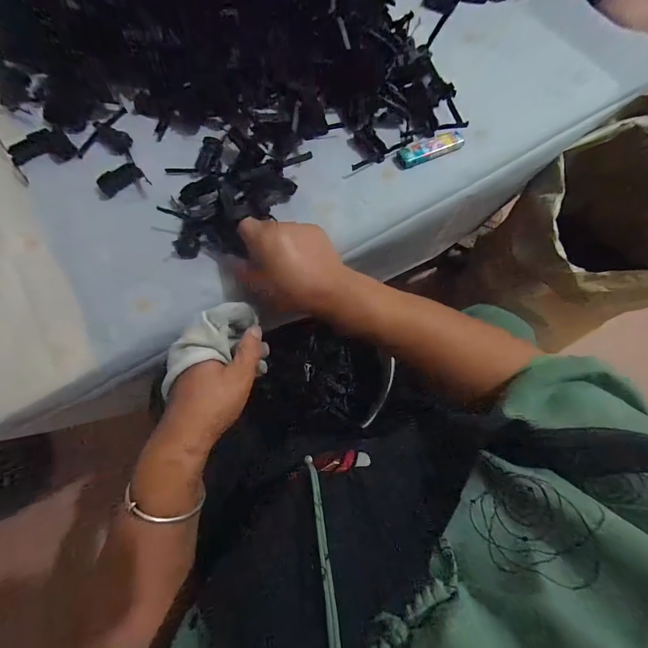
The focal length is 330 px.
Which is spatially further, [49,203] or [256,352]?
[49,203]

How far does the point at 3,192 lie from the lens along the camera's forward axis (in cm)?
37.4

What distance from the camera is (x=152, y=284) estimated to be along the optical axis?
0.35 meters

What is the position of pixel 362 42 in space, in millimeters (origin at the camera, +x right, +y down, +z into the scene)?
(43, -315, 372)

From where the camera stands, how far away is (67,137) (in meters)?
0.40

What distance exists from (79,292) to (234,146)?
23.0 cm

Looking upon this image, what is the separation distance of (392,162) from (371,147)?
3.1cm

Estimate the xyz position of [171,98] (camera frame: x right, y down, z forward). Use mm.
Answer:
(-191, -281, 416)

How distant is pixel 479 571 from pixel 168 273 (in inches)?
13.85

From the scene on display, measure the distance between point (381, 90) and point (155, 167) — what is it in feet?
0.92

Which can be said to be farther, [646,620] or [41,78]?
[41,78]

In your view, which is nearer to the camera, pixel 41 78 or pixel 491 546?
pixel 491 546

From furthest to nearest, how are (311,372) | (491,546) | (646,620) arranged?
(311,372), (491,546), (646,620)

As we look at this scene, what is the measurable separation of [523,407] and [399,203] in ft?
0.85

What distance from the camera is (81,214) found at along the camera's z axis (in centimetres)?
36.7

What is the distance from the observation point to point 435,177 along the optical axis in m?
0.40

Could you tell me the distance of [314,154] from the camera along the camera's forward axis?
39.7 centimetres

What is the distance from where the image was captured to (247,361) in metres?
0.29

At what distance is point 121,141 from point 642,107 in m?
0.76

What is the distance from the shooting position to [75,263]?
34.3cm

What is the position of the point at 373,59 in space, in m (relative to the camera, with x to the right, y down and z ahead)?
(0.056, -0.299, 0.377)

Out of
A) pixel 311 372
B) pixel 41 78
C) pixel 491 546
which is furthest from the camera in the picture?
pixel 311 372

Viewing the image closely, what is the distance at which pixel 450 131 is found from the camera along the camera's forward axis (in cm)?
39.9
